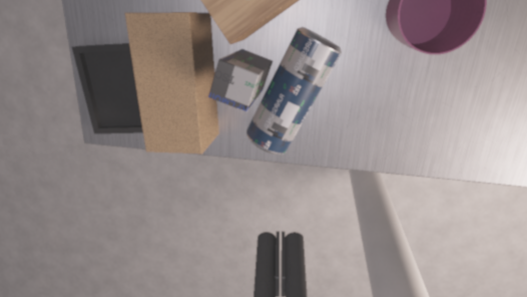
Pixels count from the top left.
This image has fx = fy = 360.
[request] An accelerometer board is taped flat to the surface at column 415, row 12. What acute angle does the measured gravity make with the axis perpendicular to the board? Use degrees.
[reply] 0 deg
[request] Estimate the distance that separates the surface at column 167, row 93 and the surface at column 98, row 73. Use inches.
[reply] 5.1in
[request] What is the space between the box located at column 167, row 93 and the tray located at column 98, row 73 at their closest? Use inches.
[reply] 0.4in
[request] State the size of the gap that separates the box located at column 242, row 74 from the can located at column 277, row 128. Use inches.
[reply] 0.2in
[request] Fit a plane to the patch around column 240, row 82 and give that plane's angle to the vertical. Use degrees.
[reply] 90 deg
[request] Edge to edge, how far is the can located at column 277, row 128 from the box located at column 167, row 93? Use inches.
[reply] 1.6in
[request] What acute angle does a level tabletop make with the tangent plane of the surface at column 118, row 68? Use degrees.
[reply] 0 deg
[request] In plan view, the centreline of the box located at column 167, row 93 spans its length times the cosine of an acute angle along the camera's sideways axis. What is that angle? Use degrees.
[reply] 89 deg
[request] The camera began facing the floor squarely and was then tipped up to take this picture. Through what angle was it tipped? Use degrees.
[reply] 22 deg
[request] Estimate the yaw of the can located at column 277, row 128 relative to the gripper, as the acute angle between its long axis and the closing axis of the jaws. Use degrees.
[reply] 63 deg
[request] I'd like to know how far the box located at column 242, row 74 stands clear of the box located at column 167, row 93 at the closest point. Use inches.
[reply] 0.8in
